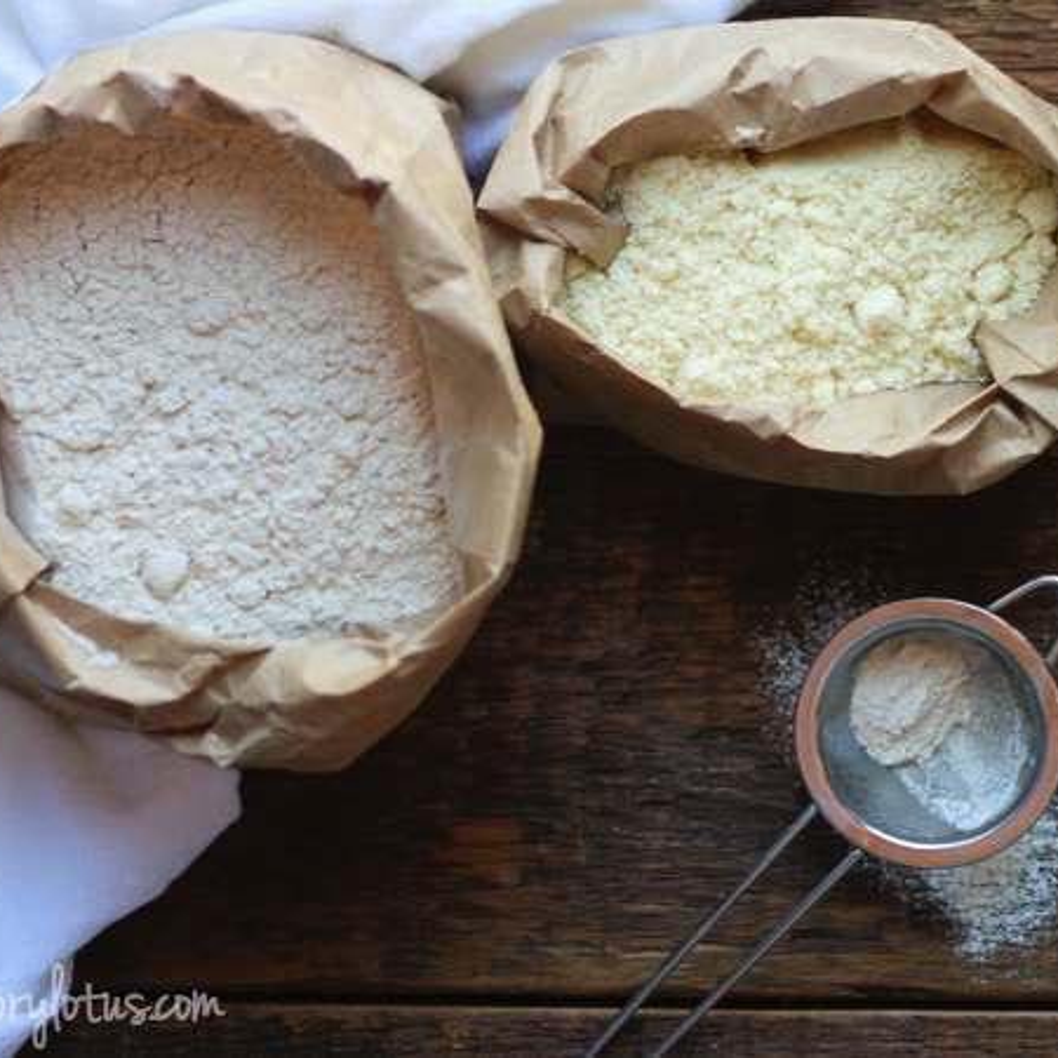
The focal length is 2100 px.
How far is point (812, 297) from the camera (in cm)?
47.4
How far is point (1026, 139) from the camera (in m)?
0.470
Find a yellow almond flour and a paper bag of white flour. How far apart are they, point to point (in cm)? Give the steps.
Yellow almond flour: pixel (821, 262), depth ~ 47.4 cm
Paper bag of white flour: pixel (443, 372), depth ~ 44.2 cm
Difference in the image plane ~ 8.5 cm
Depth difference = 47.4 - 44.2 = 3.2 cm
Total distance = sqrt(difference in the image plane**2 + depth difference**2) = sqrt(8.5**2 + 3.2**2) = 9.1 cm
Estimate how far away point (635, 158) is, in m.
0.473
